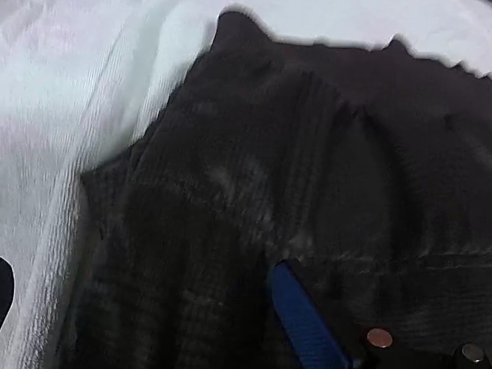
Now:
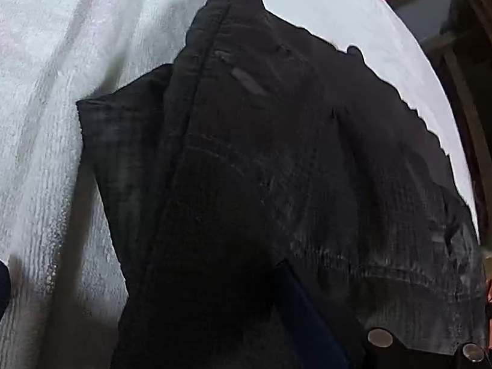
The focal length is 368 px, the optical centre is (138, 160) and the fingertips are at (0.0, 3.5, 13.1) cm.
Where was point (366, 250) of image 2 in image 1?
[401, 245]
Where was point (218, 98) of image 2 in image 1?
[171, 134]
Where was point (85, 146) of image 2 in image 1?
[91, 208]
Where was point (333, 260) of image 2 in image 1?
[352, 263]
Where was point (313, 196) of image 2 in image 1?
[315, 204]
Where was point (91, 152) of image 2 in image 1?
[99, 213]
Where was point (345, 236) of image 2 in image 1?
[369, 235]
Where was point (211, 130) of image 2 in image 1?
[160, 165]
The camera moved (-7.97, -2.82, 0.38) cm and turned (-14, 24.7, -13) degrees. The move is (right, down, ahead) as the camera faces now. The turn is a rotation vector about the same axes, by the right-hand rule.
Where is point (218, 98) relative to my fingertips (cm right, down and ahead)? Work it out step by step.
Match in image 1: (171, 134)
Lens distortion: small
With the camera's turn undone = (171, 134) rotated by (14, -24.7, 13) degrees = (22, 25)
Parallax in x = 22 - 218 = -196 px
Pixels from centre = 22 - 138 = -116 px
Depth = (focal length * move right - pixels from centre * move ahead) / parallax = (368 * (-7.97) - (-116) * 0.38) / (-196) = (-2932.96 - (-44.08)) / (-196) = -2888.88 / (-196) = 14.7 cm
Right of the camera ~ 3.3 cm
Down from the camera ~ -2.6 cm
From the fingertips = (right, down, depth) - fingertips = (3.3, -2.6, 14.7) - (0.0, 3.5, 13.1) = (3.3, -6.1, 1.6) cm
Between the fingers? no
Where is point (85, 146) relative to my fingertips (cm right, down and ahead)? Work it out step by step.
Match in image 1: (91, 208)
Lens distortion: small
With the camera's turn undone = (91, 208) rotated by (14, -24.7, 13) degrees = (-92, 83)
Parallax in x = -92 - 85 = -177 px
Pixels from centre = -92 - 138 = -230 px
Depth = (focal length * move right - pixels from centre * move ahead) / parallax = (368 * (-7.97) - (-230) * 0.38) / (-177) = (-2932.96 - (-87.4)) / (-177) = -2845.56 / (-177) = 16.1 cm
Right of the camera = (x - centre x) * depth / focal length = (85 - 138) * 16.1 / 368 = -2.3 cm
Down from the camera = (y - centre y) * depth / focal length = (146 - 160) * 16.1 / 368 = -0.6 cm
From the fingertips = (right, down, depth) - fingertips = (-2.3, -0.6, 16.1) - (0.0, 3.5, 13.1) = (-2.3, -4.1, 3.0) cm
Between the fingers? no
